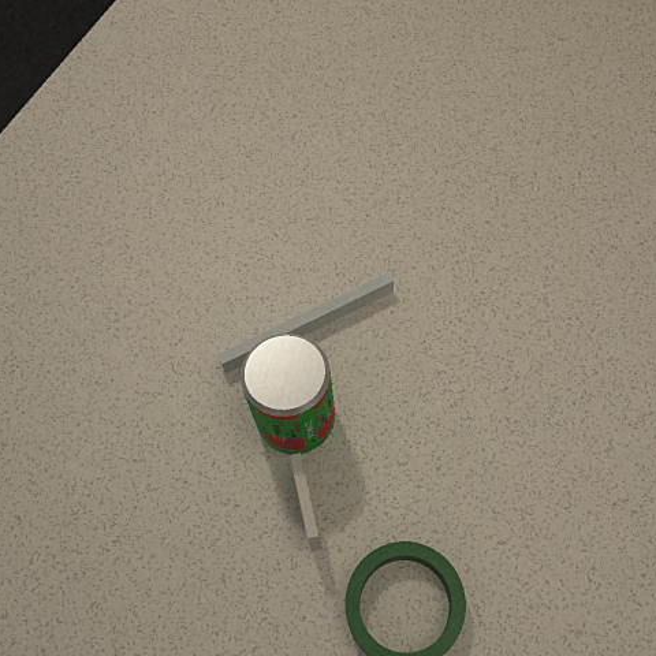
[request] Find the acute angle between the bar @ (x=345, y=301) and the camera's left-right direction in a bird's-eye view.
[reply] 28°
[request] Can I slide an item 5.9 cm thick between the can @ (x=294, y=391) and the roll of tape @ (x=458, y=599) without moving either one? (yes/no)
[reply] Yes
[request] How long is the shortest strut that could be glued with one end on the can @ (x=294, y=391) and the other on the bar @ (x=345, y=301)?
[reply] 3.7 cm
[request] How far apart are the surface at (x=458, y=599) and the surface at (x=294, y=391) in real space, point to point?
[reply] 21.8 cm
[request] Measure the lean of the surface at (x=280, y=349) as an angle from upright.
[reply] 90°
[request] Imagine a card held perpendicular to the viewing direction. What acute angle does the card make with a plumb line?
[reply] 63°
